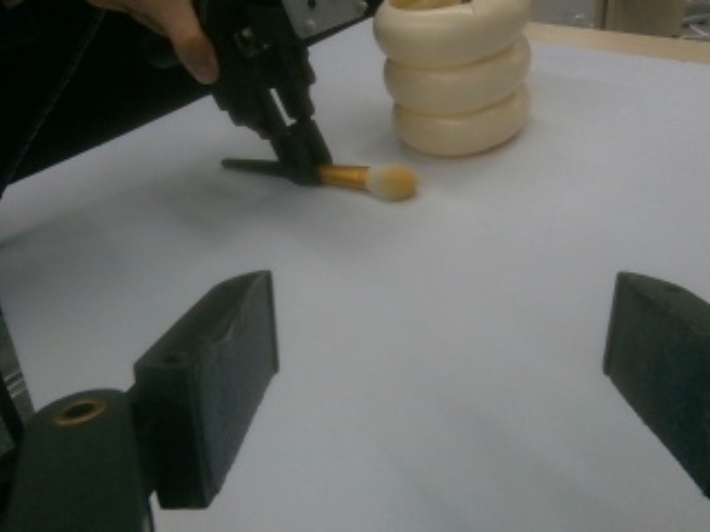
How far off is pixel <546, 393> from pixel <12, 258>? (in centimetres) That's roughly 37.7 centimetres.
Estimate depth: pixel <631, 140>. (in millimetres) Roughly 306 millimetres.
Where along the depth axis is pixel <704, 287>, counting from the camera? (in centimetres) It's about 20.9 centimetres away.
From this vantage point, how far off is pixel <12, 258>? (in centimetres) Depth: 37.0 centimetres.
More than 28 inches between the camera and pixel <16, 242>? no
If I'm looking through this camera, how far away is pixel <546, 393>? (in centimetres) Its depth is about 19.2 centimetres.
